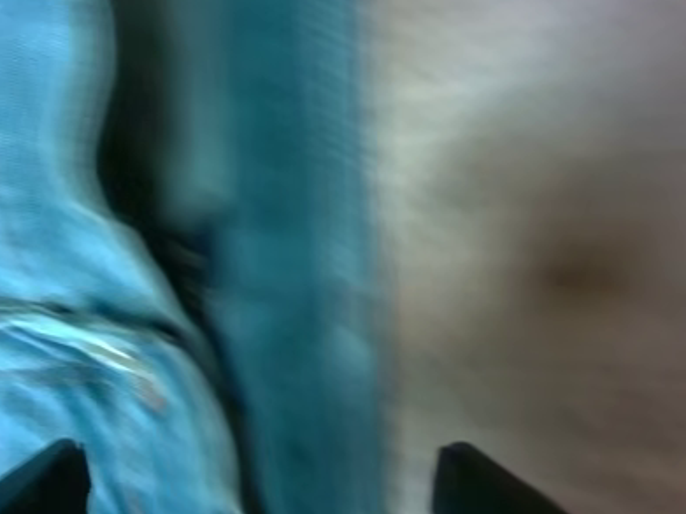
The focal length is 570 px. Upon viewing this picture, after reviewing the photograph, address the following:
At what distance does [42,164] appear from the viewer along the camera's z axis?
0.528ft

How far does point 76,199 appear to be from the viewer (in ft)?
0.523

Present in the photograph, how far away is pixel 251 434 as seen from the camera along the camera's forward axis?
0.157 meters

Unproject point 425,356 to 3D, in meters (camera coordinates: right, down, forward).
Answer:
(0.020, 0.025, 0.145)

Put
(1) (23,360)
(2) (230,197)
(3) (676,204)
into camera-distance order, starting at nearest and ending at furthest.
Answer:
(3) (676,204), (2) (230,197), (1) (23,360)

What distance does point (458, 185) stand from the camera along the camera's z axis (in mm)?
137

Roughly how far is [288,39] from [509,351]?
0.092 m

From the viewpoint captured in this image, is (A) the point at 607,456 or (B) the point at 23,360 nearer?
(A) the point at 607,456

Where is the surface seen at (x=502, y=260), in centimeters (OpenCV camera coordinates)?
(3.6, 0.1, 13.8)

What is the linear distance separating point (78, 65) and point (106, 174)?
0.106ft

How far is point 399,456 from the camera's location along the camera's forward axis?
0.150 meters

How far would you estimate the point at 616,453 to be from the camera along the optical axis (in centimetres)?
13.8

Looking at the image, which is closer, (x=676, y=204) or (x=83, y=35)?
(x=676, y=204)

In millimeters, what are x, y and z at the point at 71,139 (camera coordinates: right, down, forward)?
(-80, -35, 158)

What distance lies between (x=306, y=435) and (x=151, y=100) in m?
0.102

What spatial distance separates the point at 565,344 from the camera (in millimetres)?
137

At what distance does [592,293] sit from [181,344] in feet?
0.342

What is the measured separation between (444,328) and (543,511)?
7.3 cm

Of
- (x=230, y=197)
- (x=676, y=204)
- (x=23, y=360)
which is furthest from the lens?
(x=23, y=360)

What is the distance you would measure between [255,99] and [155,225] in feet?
0.148

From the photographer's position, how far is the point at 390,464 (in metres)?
0.151

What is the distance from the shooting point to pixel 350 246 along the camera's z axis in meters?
0.145
